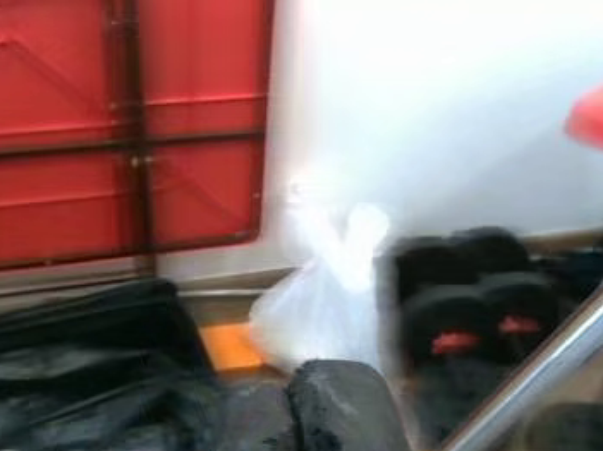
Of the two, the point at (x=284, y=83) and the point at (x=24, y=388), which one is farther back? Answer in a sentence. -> Between the point at (x=284, y=83) and the point at (x=24, y=388), the object deeper in the scene is the point at (x=284, y=83).
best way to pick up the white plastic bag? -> Grip it by the tied top
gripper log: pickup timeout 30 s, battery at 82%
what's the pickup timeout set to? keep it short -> 30 s
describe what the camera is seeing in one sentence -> A blurry view of a tied white plastic bag against a pale wall, with a red panel on the left, dark slippers on the right and black items in the foreground.
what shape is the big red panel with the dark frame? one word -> Rectangular
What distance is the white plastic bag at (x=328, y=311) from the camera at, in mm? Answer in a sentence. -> The range from the camera to the white plastic bag at (x=328, y=311) is 1266 mm.
